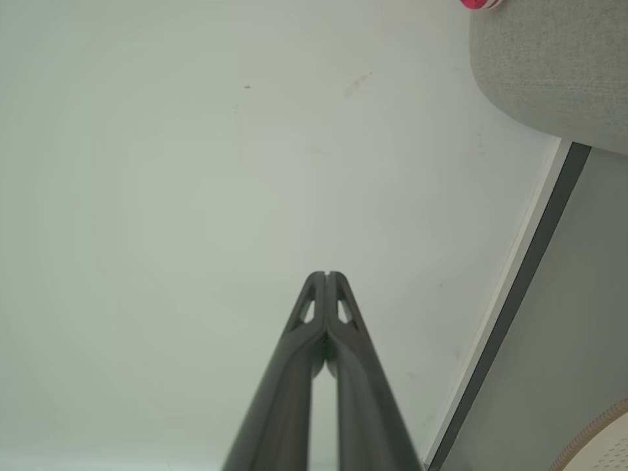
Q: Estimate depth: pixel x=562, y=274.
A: 57.4cm.
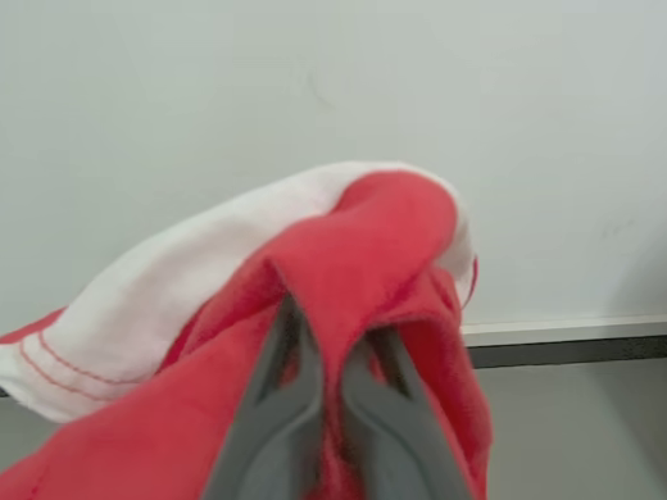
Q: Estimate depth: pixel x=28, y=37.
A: 51.7cm.
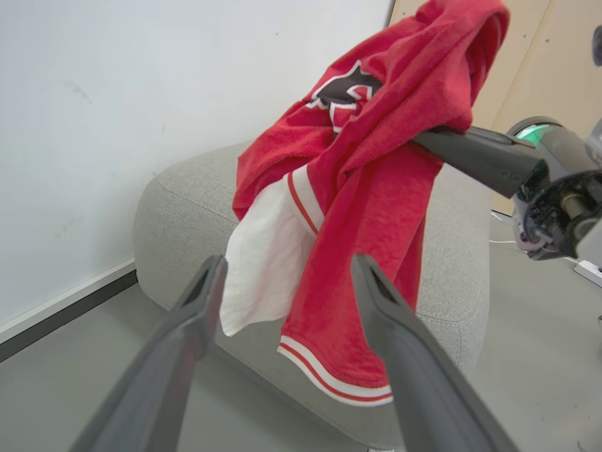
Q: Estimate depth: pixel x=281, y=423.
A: 51.5cm.
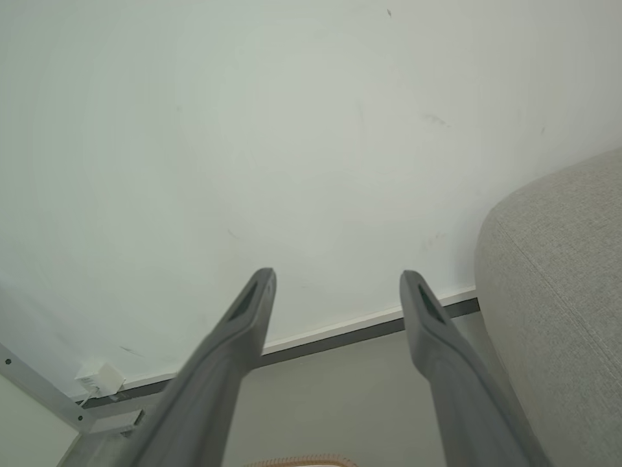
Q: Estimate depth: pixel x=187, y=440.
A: 5.7cm.
